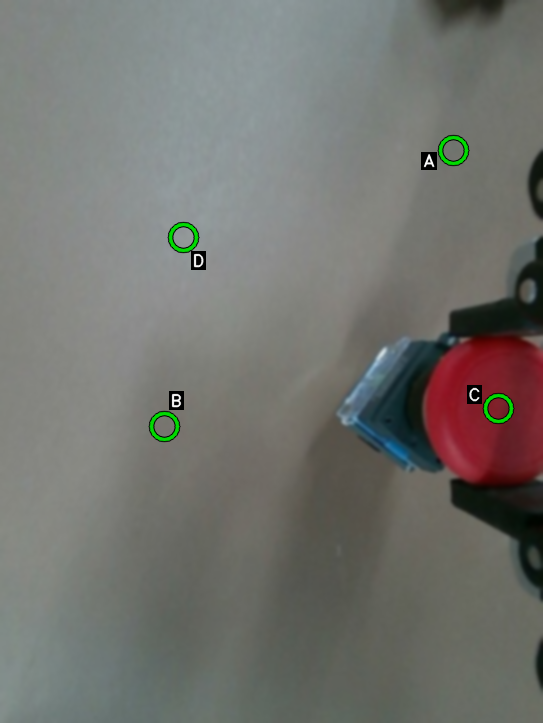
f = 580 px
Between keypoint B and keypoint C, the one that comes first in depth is keypoint C.
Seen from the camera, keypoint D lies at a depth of 9.2 inches.
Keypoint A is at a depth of 10.2 inches.
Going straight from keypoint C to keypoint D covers 5.7 inches.
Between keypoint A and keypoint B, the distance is 6.9 inches.
